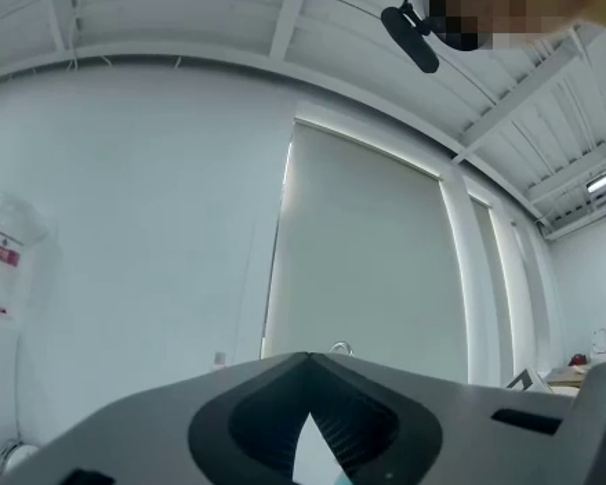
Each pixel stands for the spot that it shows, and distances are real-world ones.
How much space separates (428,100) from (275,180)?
161.7 cm

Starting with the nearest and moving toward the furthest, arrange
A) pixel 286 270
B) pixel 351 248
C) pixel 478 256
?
pixel 286 270
pixel 351 248
pixel 478 256

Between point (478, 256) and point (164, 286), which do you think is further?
point (478, 256)

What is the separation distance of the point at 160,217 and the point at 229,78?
1.215 m

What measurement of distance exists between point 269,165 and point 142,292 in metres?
0.829

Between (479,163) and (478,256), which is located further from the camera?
(479,163)

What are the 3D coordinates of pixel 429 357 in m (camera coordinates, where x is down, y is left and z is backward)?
(0.738, -0.812, -1.092)

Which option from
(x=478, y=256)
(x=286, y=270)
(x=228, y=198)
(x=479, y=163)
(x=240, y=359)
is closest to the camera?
(x=240, y=359)

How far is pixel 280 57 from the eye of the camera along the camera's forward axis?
3.867 feet

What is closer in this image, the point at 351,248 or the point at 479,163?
the point at 351,248

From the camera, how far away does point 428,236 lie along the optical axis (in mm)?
1479

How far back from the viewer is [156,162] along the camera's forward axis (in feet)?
2.881

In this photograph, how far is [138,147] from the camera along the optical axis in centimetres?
87.7

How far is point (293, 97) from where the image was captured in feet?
4.529

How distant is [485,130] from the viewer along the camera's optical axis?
1.428m

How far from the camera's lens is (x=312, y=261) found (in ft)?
3.609

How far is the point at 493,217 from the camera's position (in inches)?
80.28

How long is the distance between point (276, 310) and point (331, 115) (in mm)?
1434

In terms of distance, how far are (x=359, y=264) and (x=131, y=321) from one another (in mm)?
1128

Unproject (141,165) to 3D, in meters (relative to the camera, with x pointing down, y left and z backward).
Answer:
(-0.379, 0.787, -0.848)

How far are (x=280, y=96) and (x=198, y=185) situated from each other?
0.972 metres

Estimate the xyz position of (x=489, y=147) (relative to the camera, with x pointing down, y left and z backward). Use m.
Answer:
(-1.080, -2.034, -1.692)

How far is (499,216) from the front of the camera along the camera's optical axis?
1991mm
